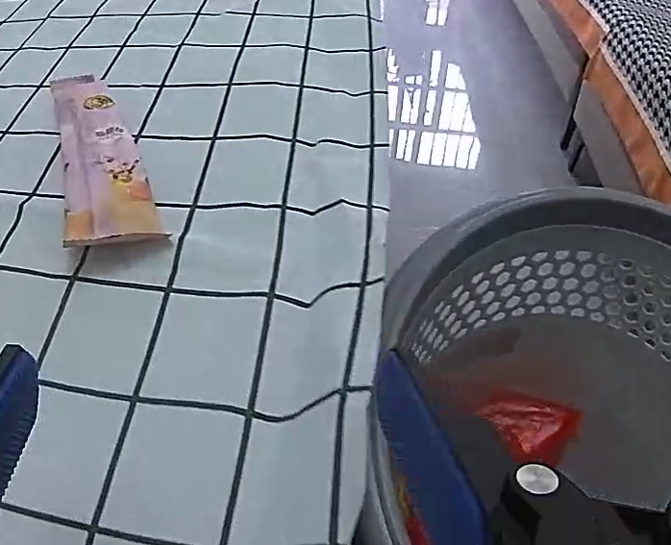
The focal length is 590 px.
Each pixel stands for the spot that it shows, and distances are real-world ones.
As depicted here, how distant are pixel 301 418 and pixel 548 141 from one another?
155.6 centimetres

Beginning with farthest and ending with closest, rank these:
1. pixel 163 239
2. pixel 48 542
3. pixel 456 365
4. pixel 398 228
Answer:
pixel 398 228, pixel 456 365, pixel 163 239, pixel 48 542

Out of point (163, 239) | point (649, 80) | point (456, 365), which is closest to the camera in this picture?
point (163, 239)

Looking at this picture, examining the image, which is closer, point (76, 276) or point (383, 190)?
point (76, 276)

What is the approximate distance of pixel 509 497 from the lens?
7.9 cm

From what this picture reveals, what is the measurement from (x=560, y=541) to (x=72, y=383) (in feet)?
0.54

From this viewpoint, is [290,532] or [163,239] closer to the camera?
[290,532]

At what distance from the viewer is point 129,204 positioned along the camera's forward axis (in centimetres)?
21.8

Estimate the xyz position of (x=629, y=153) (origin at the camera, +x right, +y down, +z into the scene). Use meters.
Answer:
(0.575, -0.209, 1.021)

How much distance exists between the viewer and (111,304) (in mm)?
207

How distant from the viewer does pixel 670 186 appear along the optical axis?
841 millimetres

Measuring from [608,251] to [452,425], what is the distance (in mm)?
259

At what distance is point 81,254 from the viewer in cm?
22.1

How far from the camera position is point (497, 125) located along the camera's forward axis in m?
1.59

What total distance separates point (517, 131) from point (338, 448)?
157.6cm

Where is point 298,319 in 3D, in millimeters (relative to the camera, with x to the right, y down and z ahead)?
(-13, 16, 207)

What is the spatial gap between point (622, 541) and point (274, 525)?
0.352 feet

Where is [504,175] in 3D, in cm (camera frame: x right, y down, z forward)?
(43.6, -23.5, 144.9)

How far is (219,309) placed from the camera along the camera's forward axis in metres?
0.21

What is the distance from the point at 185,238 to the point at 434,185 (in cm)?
123.5

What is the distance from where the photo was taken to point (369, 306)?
19.5 centimetres

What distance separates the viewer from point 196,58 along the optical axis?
32.4 centimetres

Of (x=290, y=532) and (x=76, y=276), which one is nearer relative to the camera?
(x=290, y=532)
